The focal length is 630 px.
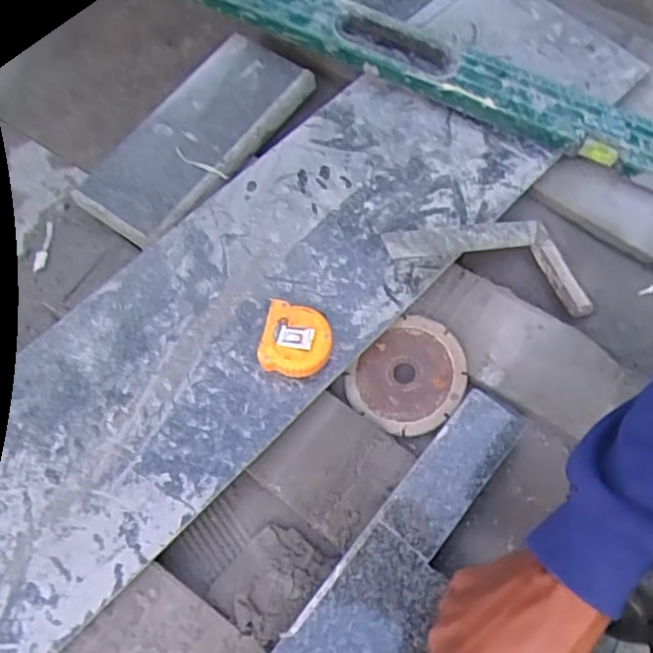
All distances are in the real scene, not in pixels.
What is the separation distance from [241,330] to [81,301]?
5.96 inches

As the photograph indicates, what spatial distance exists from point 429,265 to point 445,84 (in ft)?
0.61

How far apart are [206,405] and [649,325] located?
0.42 meters

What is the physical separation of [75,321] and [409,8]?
48.3cm

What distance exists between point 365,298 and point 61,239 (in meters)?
0.32

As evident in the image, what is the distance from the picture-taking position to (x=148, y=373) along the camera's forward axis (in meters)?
0.53

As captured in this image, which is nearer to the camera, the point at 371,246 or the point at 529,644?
the point at 529,644

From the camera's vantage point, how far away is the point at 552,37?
2.239 ft

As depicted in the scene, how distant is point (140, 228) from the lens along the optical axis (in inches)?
23.05

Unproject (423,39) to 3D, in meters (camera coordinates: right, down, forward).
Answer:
(0.096, -0.285, 0.627)

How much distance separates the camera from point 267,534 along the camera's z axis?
0.52 meters

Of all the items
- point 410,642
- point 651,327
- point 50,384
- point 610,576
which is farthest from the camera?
point 651,327

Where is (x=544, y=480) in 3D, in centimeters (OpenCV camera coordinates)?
(19.0, 13.4, 54.9)

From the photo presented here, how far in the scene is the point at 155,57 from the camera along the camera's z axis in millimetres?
1551

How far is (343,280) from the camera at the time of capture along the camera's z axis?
566 mm

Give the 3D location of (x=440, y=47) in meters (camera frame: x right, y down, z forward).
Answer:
(0.114, -0.279, 0.631)

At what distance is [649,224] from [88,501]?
56.7 centimetres

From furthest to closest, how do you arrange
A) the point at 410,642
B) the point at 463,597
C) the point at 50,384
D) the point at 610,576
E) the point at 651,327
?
the point at 651,327
the point at 50,384
the point at 410,642
the point at 463,597
the point at 610,576

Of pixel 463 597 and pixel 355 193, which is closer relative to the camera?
pixel 463 597

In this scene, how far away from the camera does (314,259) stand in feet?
1.88

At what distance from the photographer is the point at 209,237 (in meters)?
0.58

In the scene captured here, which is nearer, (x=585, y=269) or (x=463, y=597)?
(x=463, y=597)

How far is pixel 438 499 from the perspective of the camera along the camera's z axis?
497 millimetres
